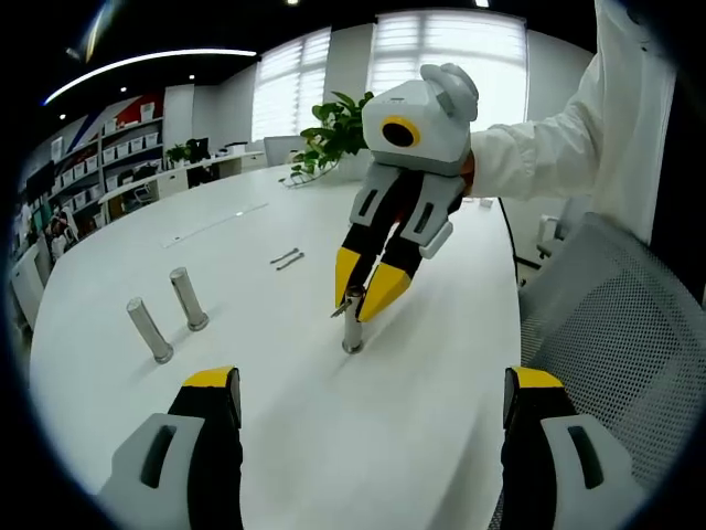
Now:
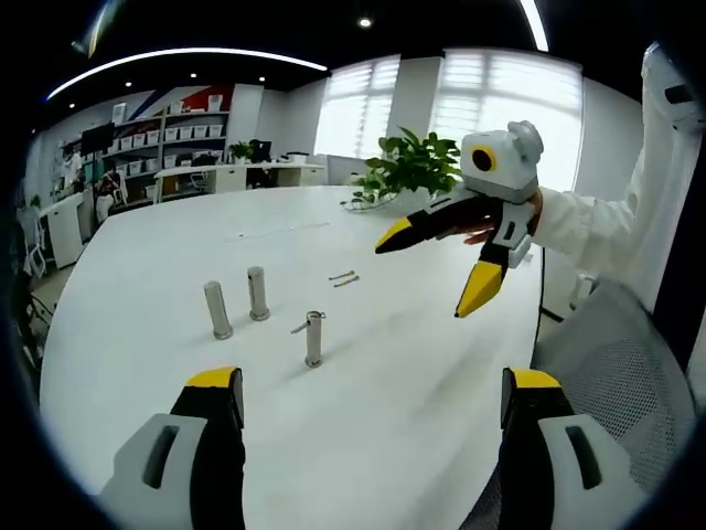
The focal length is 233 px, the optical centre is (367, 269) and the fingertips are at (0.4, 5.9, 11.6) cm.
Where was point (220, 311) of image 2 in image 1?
[151, 332]
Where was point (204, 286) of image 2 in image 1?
[127, 308]
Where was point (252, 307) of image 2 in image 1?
[187, 317]
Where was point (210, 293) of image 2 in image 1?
[135, 314]
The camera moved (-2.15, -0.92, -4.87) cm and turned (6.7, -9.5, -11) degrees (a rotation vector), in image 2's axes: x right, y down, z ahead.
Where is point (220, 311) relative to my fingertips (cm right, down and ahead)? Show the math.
Match in image 1: (151, 332)
Lens distortion: too large to triangulate
Estimated depth ≈ 21.0 cm
Right of the camera ≈ -15.7 cm
Down from the camera ≈ 4.5 cm
From the fingertips = (right, down, depth) - fingertips = (-15.7, 4.5, 21.0) - (0.4, 5.9, 11.6) = (-16.1, -1.4, 9.4) cm
Between the fingers? no
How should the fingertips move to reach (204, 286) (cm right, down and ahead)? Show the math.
Match in image 1: (127, 308)
Lens distortion: too large to triangulate
Estimated depth ≈ 19.5 cm
Right of the camera ≈ -16.6 cm
Down from the camera ≈ 1.8 cm
From the fingertips = (right, down, depth) - fingertips = (-16.6, 1.8, 19.5) - (0.4, 5.9, 11.6) = (-17.0, -4.1, 7.9) cm
Between the fingers? no
